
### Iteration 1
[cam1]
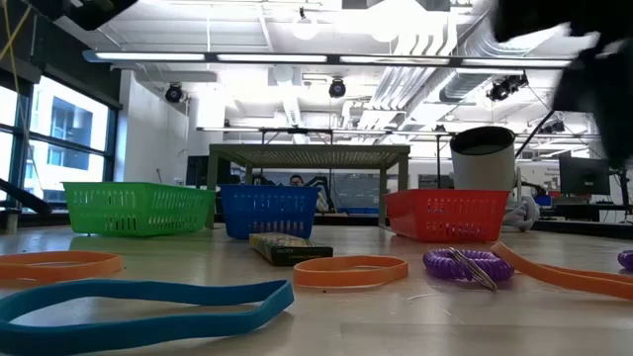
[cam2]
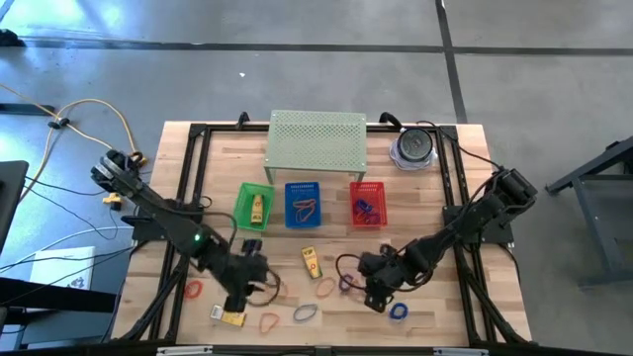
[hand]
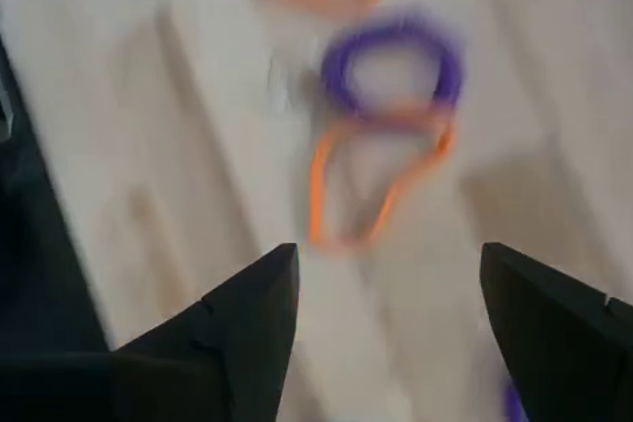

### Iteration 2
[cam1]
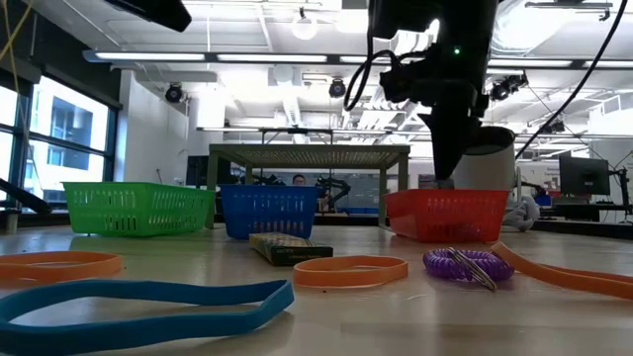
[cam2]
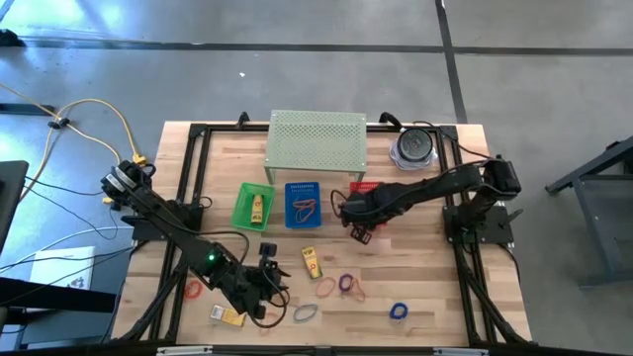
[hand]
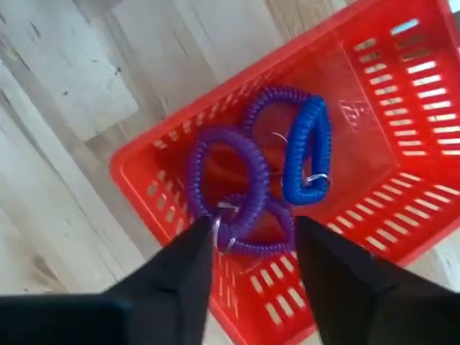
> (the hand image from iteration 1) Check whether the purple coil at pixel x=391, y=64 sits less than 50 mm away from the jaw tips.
No.
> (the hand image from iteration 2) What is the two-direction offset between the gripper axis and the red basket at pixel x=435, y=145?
102 mm right, then 10 mm up.
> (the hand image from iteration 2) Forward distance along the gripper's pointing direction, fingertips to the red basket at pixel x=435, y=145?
69 mm.
